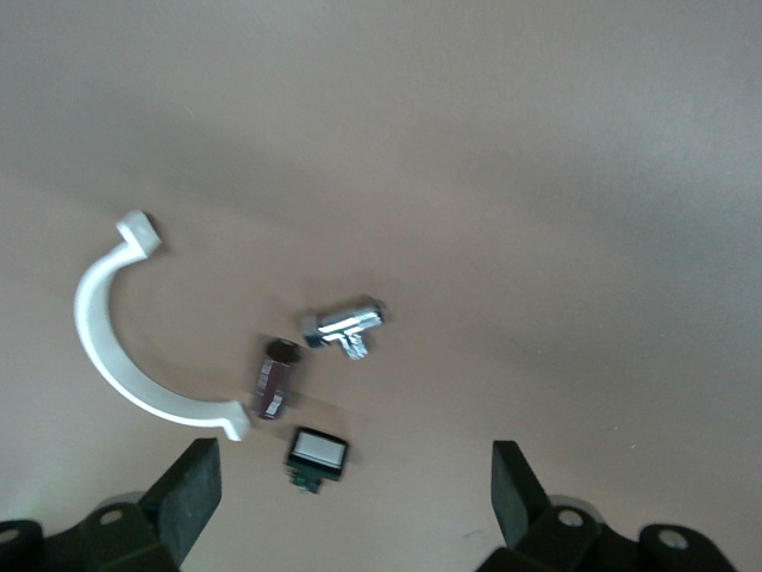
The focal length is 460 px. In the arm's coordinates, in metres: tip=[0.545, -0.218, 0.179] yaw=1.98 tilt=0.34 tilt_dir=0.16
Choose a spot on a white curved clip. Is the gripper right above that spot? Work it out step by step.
White curved clip: pixel (99, 340)
Spot straight below the gripper: (391, 272)
Error right in the image ≈ -0.235 m
Error up in the image ≈ -0.057 m
Image right, in the arm's axes = (cos(yaw), sin(yaw)) = (cos(1.98), sin(1.98)) = (-0.398, 0.917)
Image up, in the arm's axes = (-sin(yaw), cos(yaw)) = (-0.917, -0.398)
Move = error right × image right + error up × image up = -0.235 × (-0.398, 0.917) + (-0.057) × (-0.917, -0.398) = (0.146, -0.193) m
New position = tip + move = (0.545, -0.218) + (0.146, -0.193) = (0.691, -0.411) m
Distance to move = √(0.146² + (-0.193)²) = 0.242 m
Lined up (within 0.02 m)? 0.242 ≥ 0.02, so no
